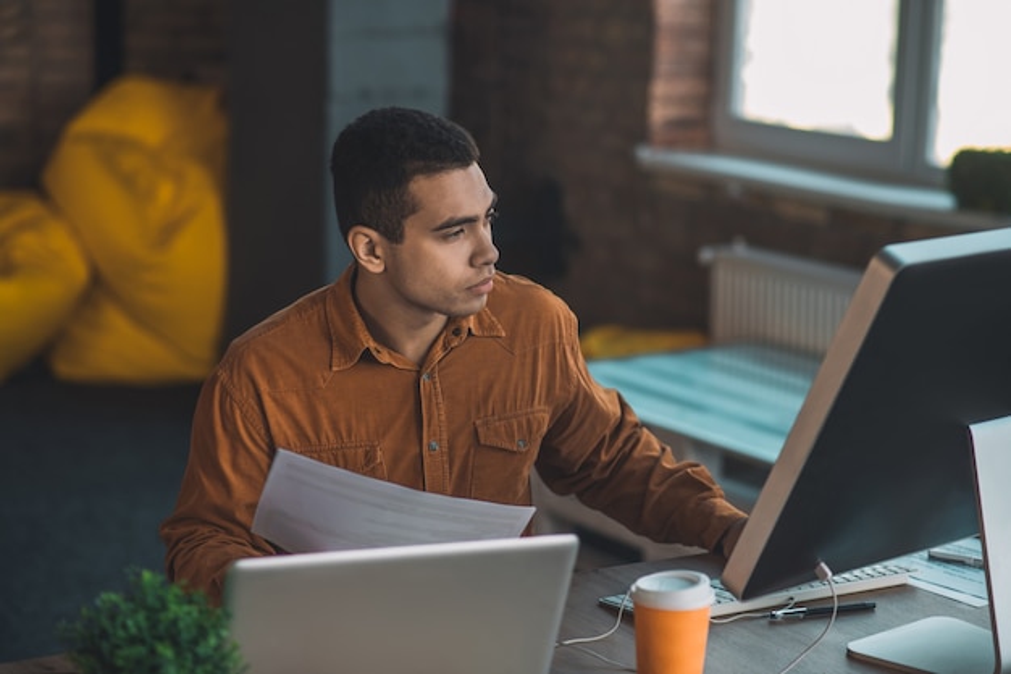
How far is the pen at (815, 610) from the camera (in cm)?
299.1
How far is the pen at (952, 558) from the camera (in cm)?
319.9
